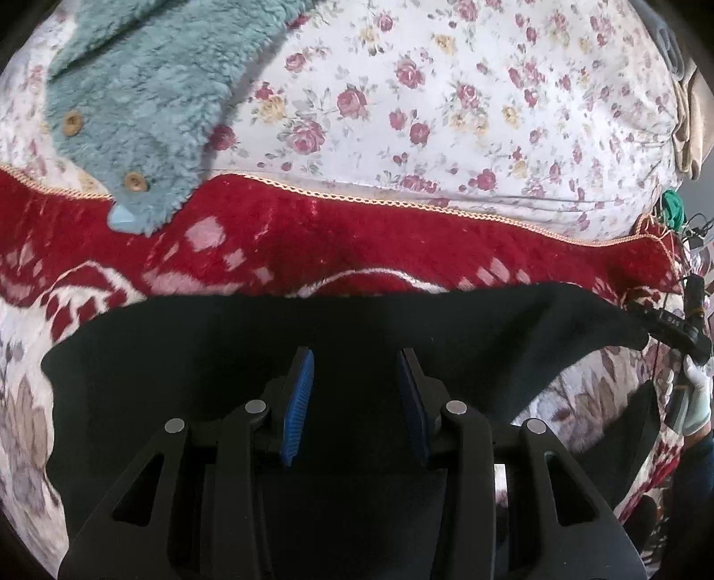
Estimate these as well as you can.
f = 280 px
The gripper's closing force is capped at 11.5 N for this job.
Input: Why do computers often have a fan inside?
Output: A fan moves air over the hot parts to keep them from overheating.
Input: In three-dimensional space, how far apart are pixel (191, 411) and the floral sheet at (446, 89) (metres)? Format: JSON
Output: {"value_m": 0.317}
Input: The black pants at (188, 357) closer than 0.2 m to the lens? Format: JSON
Output: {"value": true}
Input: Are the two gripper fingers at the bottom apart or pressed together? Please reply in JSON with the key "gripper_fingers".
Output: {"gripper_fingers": "apart"}
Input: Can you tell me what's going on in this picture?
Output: A pair of dark gripper fingers is held over a black piece of fabric on a patterned red and white blanket, with floral bedding and a fuzzy blue-green item behind it and a gloved hand holding another device at the right.
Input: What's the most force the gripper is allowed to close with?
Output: 11.5 N
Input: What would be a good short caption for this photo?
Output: A gripper reaches over black fabric on a flowery bed.
